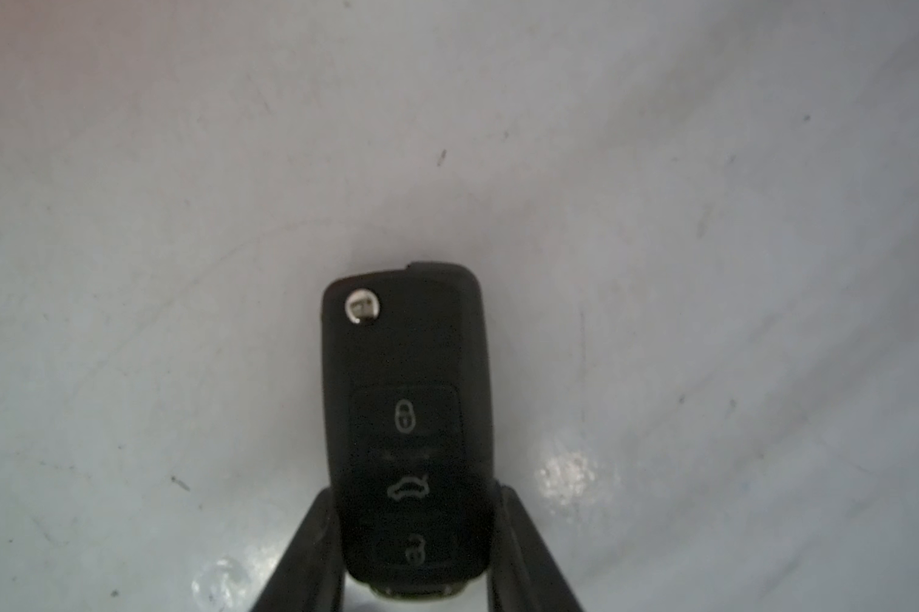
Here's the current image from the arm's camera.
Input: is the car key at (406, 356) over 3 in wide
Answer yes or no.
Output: No
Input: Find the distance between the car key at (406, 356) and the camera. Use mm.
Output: About 80 mm
